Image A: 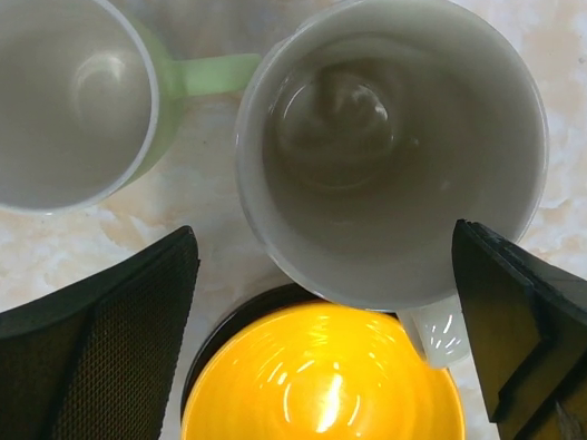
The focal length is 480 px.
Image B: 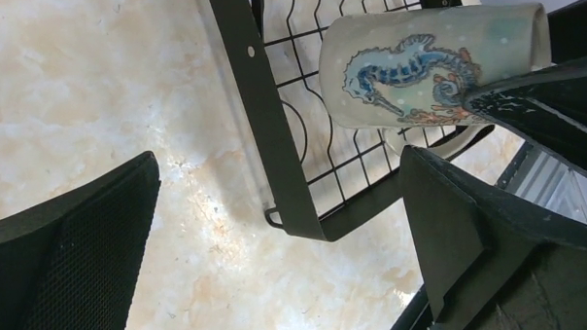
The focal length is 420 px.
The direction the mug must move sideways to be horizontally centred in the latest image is left.
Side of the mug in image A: right.
